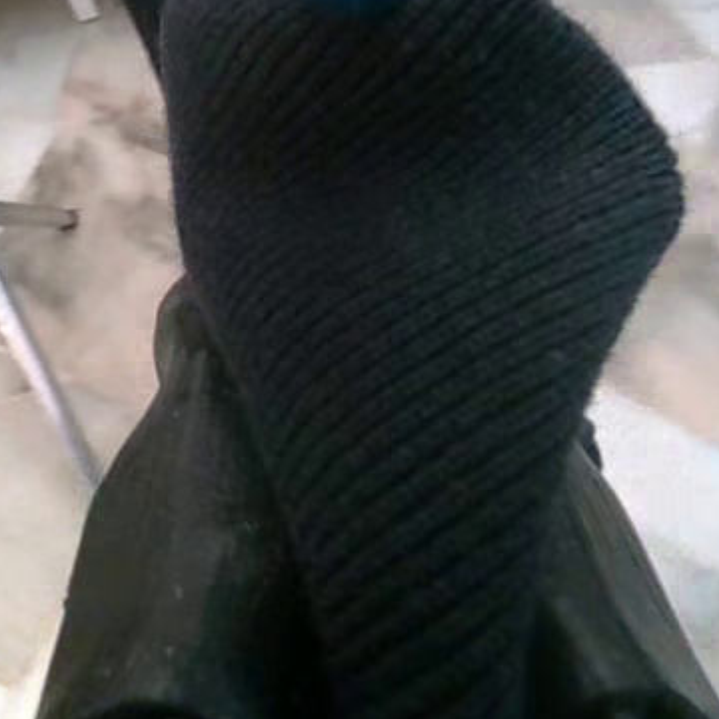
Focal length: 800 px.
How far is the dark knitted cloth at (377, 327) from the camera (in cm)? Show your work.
Physical size: about 3.2 cm
Edges: (221, 342), (632, 304)
Size in the image = sqrt((632 - 221)^2 + (342 - 304)^2) = 413 px
Depth = focal length * physical size / size in the image = 800 * 3.2 / 413 = 6.2 cm
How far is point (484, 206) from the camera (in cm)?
5.9
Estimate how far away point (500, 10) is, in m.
0.06
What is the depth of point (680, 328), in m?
0.82
